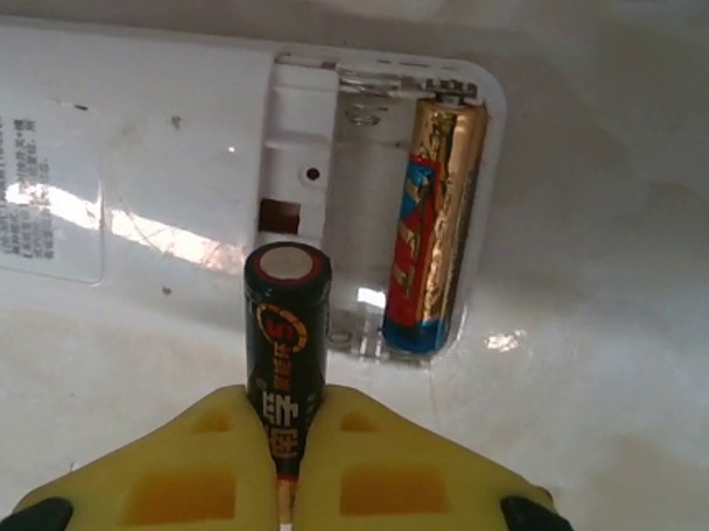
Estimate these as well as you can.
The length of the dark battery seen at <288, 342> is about 34 mm.
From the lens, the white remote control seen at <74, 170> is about 106 mm away.
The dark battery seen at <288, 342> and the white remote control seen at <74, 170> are 49 mm apart.
